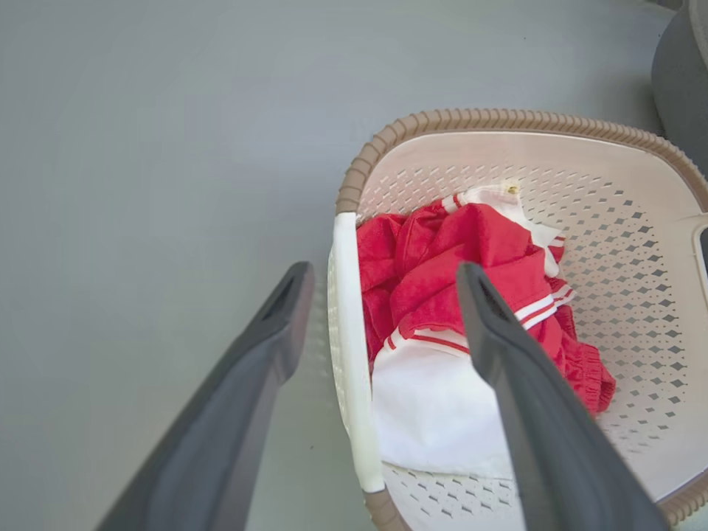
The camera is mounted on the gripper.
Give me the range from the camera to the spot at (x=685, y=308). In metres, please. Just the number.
0.243

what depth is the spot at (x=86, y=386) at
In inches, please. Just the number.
9.2

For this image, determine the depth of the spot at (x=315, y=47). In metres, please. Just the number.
0.328

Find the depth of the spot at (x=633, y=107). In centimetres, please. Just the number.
46.1

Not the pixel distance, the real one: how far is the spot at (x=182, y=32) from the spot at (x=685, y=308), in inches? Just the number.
17.6

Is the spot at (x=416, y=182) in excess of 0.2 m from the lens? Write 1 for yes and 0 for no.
1

